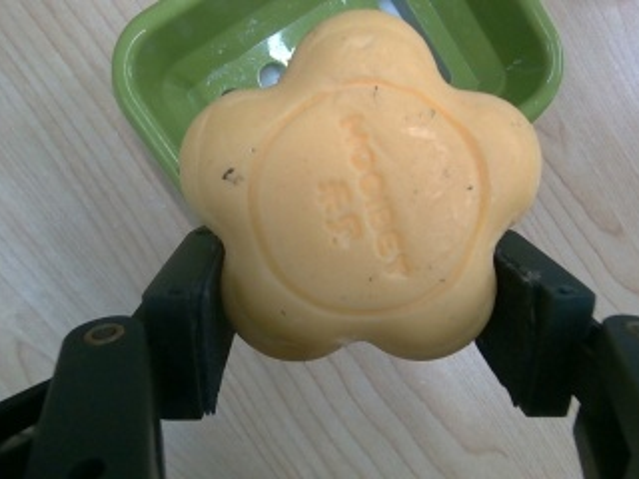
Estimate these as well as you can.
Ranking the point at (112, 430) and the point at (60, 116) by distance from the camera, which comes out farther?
the point at (60, 116)
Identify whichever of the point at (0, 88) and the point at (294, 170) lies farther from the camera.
the point at (0, 88)
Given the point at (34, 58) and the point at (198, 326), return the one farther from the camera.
the point at (34, 58)
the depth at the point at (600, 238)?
~18.2 centimeters
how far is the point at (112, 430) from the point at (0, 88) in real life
~15.7 centimeters
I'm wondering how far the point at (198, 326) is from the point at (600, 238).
~18.0 centimeters
